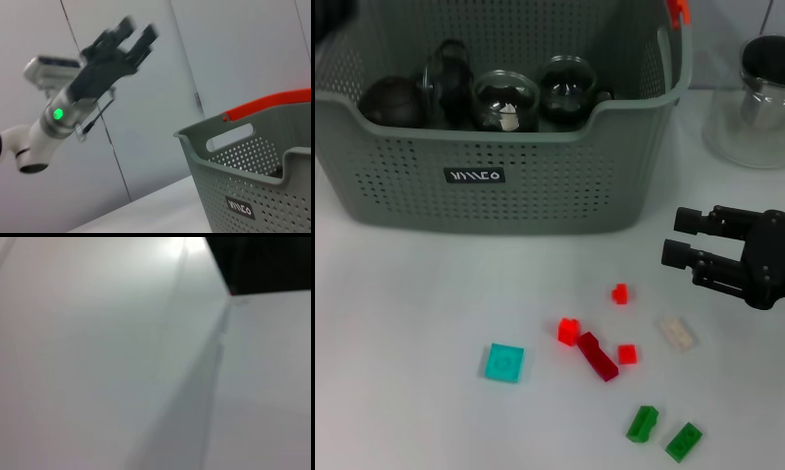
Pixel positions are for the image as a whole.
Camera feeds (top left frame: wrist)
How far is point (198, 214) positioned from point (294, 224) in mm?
350

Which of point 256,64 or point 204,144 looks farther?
point 256,64

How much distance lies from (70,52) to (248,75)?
0.495 metres

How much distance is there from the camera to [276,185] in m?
0.301

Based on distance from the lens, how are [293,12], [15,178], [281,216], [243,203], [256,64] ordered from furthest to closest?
[15,178] → [256,64] → [293,12] → [243,203] → [281,216]

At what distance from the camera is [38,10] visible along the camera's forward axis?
2.713ft

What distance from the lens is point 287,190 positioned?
0.291 metres

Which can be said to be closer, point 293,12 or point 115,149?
point 293,12

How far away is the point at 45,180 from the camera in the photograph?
2.763 ft

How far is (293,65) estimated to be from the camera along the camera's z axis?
573 millimetres

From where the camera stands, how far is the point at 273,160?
602 mm

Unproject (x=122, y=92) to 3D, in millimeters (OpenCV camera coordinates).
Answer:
(-108, -76, 882)

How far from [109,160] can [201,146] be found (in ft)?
1.314

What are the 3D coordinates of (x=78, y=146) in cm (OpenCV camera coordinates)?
(-23.3, 8.4, 86.0)

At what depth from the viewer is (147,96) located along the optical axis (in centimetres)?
89.7

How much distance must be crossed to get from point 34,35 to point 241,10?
555 mm

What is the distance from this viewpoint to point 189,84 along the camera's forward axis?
919 mm
